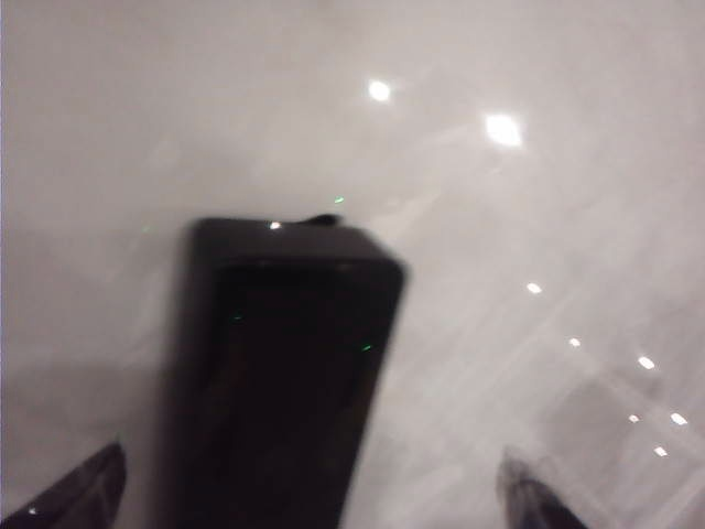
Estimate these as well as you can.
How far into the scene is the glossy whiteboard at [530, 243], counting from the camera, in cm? The depth is 17.6 centimeters.
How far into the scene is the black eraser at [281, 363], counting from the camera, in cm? The depth is 11.8 centimeters.
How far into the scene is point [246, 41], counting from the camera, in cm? The depth is 11.4 centimeters.
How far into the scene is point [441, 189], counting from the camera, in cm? The depth is 15.1 centimeters.
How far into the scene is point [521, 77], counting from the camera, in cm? The depth is 14.7 centimeters.
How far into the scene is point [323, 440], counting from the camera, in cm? The depth is 13.4 centimeters.
